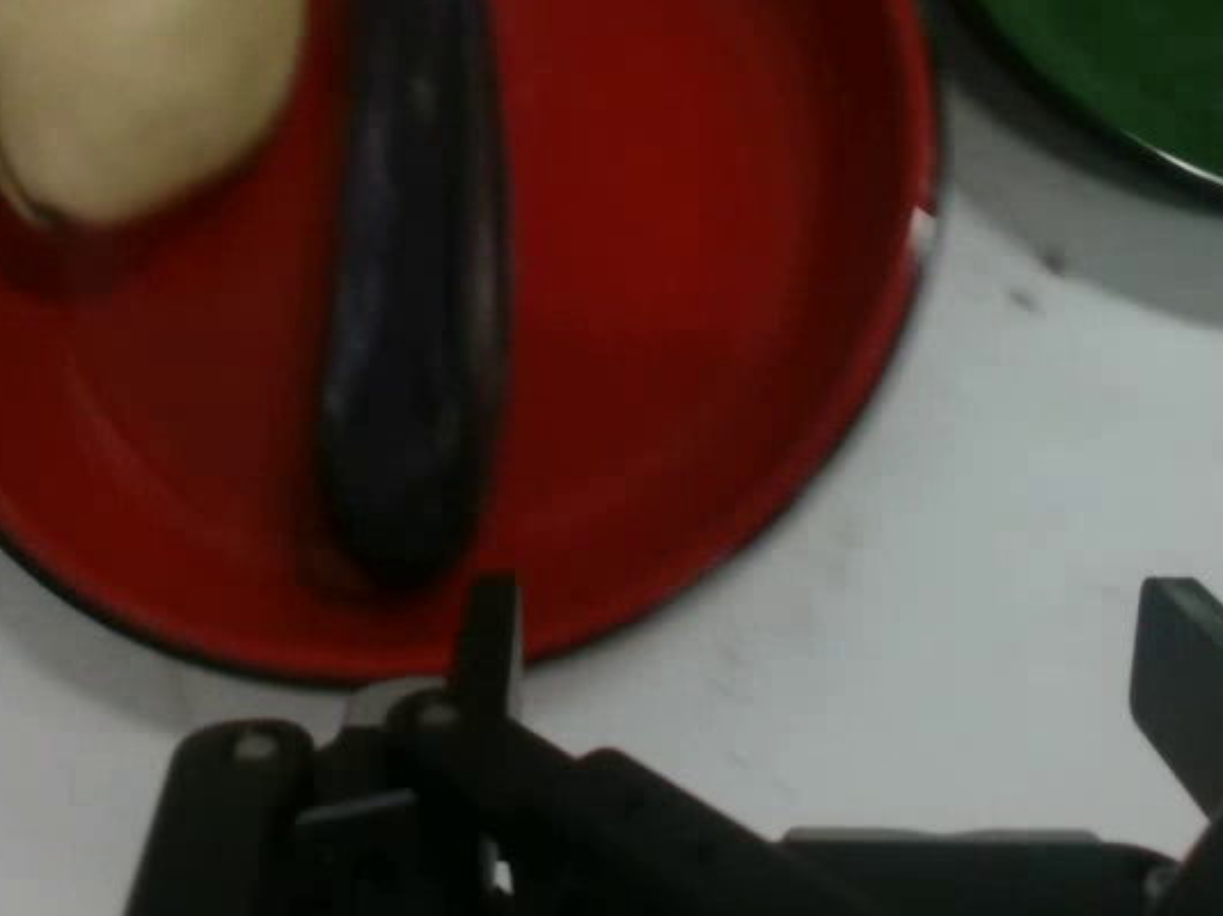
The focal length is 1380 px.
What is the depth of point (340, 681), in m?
0.30
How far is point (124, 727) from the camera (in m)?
0.32
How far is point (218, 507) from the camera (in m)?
0.32
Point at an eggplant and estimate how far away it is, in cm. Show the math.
Position in the image: (411, 207)
Edge pixels: (343, 198), (509, 209)
Size in the image = sqrt((509 - 343)^2 + (209 - 198)^2) = 166 px
Physical size ≈ 3.7 cm
Depth = focal length * physical size / size in the image = 1380 * 3.7 / 166 = 30.8 cm
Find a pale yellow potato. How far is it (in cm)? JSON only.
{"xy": [127, 10], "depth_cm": 28.5}
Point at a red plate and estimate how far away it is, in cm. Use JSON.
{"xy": [738, 161], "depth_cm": 33.0}
